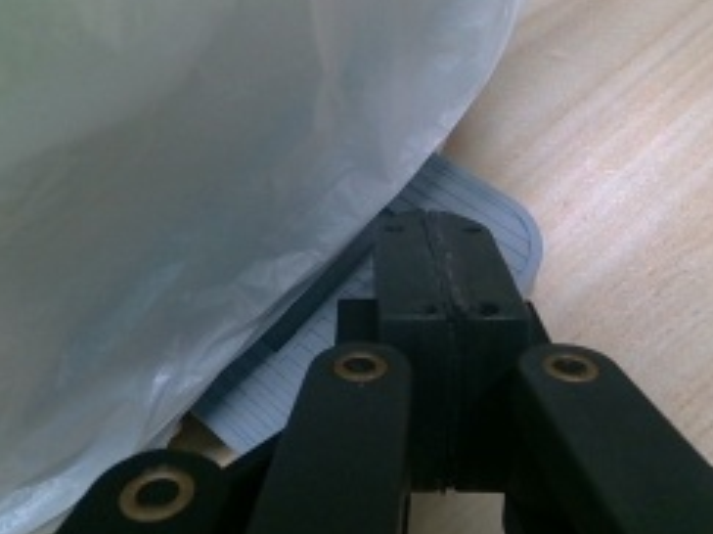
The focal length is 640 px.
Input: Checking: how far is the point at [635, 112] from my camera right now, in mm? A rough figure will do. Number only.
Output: 144
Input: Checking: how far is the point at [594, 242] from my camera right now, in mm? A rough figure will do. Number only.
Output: 129
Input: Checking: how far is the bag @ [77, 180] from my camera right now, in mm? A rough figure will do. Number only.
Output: 62
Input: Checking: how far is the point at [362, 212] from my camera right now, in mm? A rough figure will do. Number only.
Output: 100
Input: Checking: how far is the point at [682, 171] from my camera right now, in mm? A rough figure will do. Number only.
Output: 132
